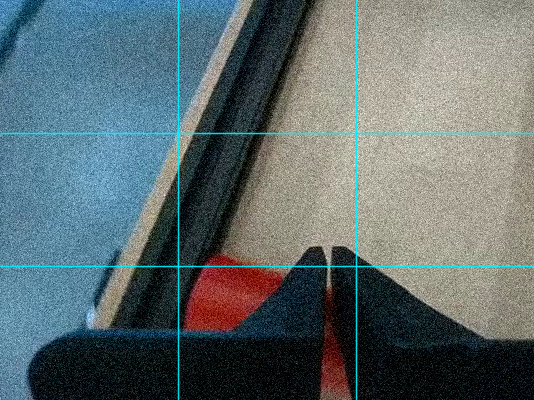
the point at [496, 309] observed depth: 12 cm
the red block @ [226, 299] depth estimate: 11 cm
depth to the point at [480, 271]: 12 cm
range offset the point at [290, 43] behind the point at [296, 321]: 9 cm
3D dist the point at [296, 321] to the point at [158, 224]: 7 cm
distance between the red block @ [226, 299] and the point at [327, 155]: 7 cm
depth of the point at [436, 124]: 14 cm
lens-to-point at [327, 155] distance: 14 cm
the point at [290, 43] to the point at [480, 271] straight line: 12 cm
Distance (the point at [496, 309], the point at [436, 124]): 7 cm
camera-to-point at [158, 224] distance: 12 cm
